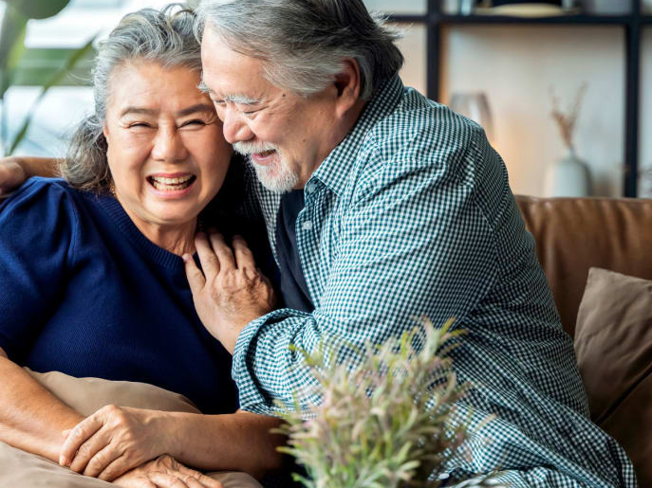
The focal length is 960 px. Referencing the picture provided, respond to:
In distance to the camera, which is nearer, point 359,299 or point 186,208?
point 359,299

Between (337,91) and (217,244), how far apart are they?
14.3 inches

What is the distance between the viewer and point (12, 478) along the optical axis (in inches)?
44.5

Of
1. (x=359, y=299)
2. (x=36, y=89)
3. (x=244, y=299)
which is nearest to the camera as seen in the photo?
(x=359, y=299)

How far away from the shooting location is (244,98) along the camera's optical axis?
1386mm

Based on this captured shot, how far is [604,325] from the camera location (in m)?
1.72

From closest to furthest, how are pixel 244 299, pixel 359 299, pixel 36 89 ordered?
1. pixel 359 299
2. pixel 244 299
3. pixel 36 89

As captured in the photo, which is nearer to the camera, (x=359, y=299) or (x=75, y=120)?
(x=359, y=299)

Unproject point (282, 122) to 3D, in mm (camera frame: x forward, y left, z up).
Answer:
(1393, 63, 175)

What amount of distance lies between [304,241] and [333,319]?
0.26 metres

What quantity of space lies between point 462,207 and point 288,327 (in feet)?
0.95

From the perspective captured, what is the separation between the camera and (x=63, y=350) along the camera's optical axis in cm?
146

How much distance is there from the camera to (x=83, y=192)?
163cm

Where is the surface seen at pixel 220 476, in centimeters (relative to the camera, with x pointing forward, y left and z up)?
(132, 15, -32)

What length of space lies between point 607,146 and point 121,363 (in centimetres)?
307

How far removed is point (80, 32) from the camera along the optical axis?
3822 mm

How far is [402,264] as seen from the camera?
1239 millimetres

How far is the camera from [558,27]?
4.10 metres

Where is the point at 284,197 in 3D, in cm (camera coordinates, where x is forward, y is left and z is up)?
(158, 7, 8)

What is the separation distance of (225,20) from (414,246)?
0.43 metres

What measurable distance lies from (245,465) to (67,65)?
2102 millimetres

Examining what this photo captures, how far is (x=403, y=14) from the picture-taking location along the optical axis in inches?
154

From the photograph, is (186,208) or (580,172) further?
(580,172)
